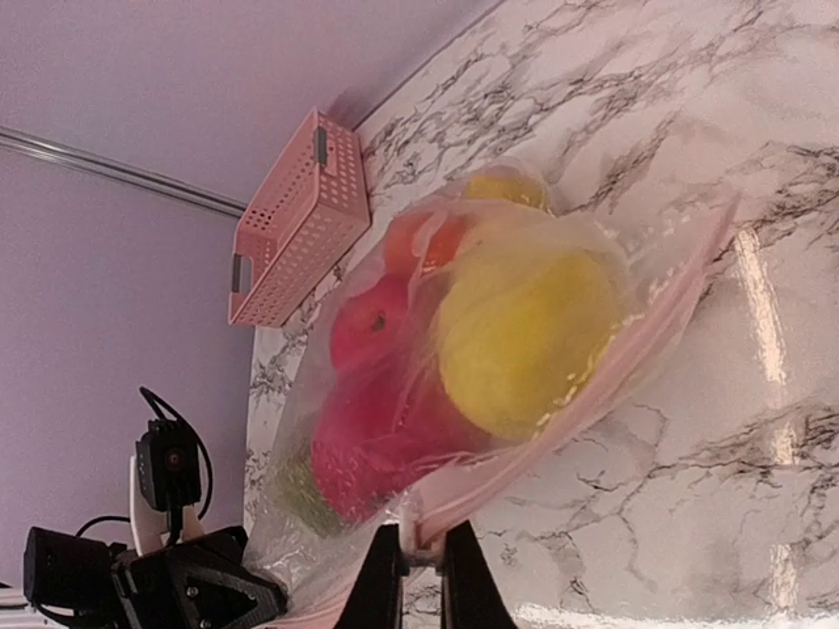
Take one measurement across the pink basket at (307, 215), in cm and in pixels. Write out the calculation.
Actual size ≈ 32.2 cm
Opposite edges: (239, 323), (357, 140)
Size in the image = √((357 − 239)² + (323 − 140)²) = 218 px
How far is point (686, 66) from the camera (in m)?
0.252
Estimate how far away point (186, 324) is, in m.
0.801
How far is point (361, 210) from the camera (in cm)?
54.2
